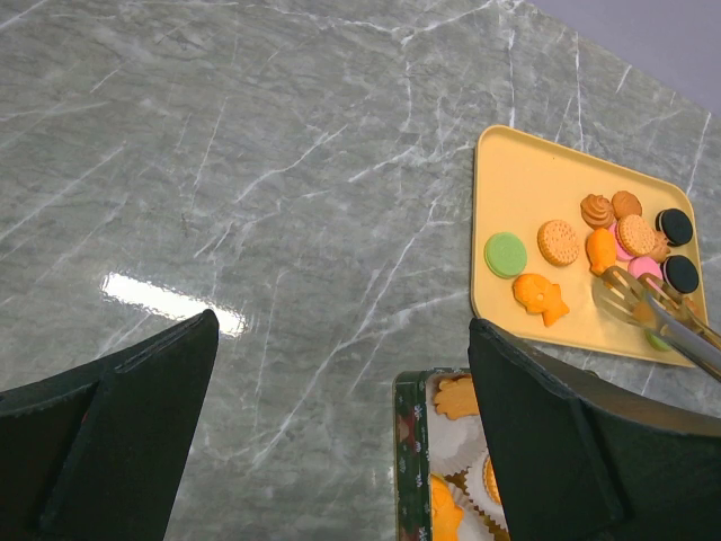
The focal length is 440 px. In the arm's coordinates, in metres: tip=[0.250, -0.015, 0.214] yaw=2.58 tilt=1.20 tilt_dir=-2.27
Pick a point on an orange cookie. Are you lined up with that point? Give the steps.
Orange cookie: pixel (559, 248)
Spot straight below the gripper: (257, 369)
Gap right in the picture ≈ 0.289 m
Gap up in the picture ≈ 0.131 m
Picture right, in the arm's axes = (cos(yaw), sin(yaw)) = (cos(2.58), sin(2.58)) = (-0.846, 0.533)
Picture up, in the arm's axes = (-sin(yaw), cos(yaw)) = (-0.533, -0.846)
Move = gap right × picture right + gap up × picture up = 0.289 × (-0.846, 0.533) + 0.131 × (-0.533, -0.846) = (-0.314, 0.043) m
New position = tip + move = (0.250, -0.015) + (-0.314, 0.043) = (-0.064, 0.028) m
Length of the move = √((-0.314)² + 0.043²) = 0.317 m
Lined up (within 0.02 m)? 0.317 ≥ 0.02, so no
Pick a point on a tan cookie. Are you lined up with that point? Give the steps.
Tan cookie: pixel (454, 399)
Spot straight below the gripper: (257, 369)
Gap right in the picture ≈ 0.157 m
Gap up in the picture ≈ -0.020 m
Picture right, in the arm's axes = (cos(yaw), sin(yaw)) = (cos(2.58), sin(2.58)) = (-0.846, 0.533)
Picture up, in the arm's axes = (-sin(yaw), cos(yaw)) = (-0.533, -0.846)
Move = gap right × picture right + gap up × picture up = 0.157 × (-0.846, 0.533) + (-0.020) × (-0.533, -0.846) = (-0.122, 0.101) m
New position = tip + move = (0.250, -0.015) + (-0.122, 0.101) = (0.128, 0.086) m
Length of the move = √((-0.122)² + 0.101²) = 0.158 m
Lined up (within 0.02 m)? 0.158 ≥ 0.02, so no
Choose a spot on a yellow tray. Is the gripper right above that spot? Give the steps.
Yellow tray: pixel (534, 180)
Spot straight below the gripper: (257, 369)
Gap right in the picture ≈ 0.276 m
Gap up in the picture ≈ 0.210 m
Picture right, in the arm's axes = (cos(yaw), sin(yaw)) = (cos(2.58), sin(2.58)) = (-0.846, 0.533)
Picture up, in the arm's axes = (-sin(yaw), cos(yaw)) = (-0.533, -0.846)
Move = gap right × picture right + gap up × picture up = 0.276 × (-0.846, 0.533) + 0.210 × (-0.533, -0.846) = (-0.345, -0.031) m
New position = tip + move = (0.250, -0.015) + (-0.345, -0.031) = (-0.095, -0.046) m
Length of the move = √((-0.345)² + (-0.031)²) = 0.346 m
Lined up (within 0.02 m)? 0.346 ≥ 0.02, so no
